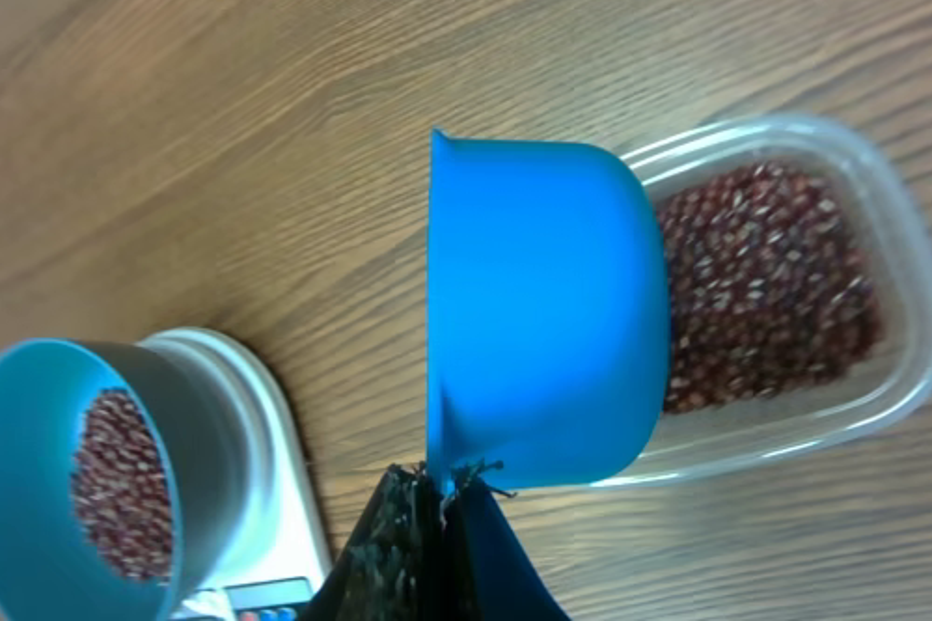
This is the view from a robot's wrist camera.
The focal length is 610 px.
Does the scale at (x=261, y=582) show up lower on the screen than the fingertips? Yes.
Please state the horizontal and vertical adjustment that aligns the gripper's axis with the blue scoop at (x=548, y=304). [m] Shift 0.016m to the right and 0.027m up.
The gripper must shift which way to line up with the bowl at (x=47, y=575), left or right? It's left for the bowl at (x=47, y=575).
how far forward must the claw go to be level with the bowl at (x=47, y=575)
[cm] 17.0cm more.
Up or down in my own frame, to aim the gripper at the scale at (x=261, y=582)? The gripper should go down.
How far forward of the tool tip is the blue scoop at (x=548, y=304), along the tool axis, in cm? Roughly 1.5cm.
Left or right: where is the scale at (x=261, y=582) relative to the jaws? The answer is left.
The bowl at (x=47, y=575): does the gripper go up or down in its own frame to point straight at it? Move down.
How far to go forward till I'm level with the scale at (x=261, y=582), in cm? Close to 17.8cm.
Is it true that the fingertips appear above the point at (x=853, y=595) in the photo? Yes.
